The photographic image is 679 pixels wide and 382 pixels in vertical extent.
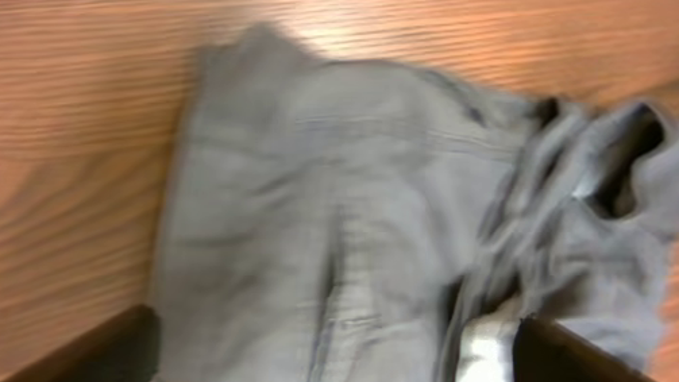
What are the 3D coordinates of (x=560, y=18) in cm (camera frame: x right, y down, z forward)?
(15.2, -11.9, 29.5)

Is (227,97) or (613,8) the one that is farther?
(613,8)

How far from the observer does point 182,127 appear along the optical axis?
0.848ft

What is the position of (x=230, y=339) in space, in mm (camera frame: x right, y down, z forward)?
(-72, 97, 292)

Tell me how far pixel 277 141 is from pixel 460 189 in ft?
0.428

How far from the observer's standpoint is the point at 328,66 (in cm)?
26.9

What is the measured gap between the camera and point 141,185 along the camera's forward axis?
260mm

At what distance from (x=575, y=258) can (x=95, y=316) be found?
1.076 feet

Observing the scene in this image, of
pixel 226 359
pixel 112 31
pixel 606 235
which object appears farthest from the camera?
pixel 606 235

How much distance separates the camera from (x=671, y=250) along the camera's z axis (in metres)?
0.358

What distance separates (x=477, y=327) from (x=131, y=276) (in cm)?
23.2

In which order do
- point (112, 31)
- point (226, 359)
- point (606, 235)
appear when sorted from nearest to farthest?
point (112, 31) → point (226, 359) → point (606, 235)

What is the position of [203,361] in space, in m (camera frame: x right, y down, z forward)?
(-0.089, 0.111, 0.290)

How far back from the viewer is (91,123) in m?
0.247

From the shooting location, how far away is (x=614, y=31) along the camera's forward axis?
306mm

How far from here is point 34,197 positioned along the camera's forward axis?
24.9 centimetres

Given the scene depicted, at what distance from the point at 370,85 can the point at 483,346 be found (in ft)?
0.637

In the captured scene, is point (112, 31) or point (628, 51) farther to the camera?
point (628, 51)

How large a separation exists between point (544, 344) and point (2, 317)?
0.982 feet

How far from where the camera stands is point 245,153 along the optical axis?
26.9 cm

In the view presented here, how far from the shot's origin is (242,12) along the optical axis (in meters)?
0.252

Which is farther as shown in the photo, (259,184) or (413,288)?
(413,288)

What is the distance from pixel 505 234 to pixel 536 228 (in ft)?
0.083
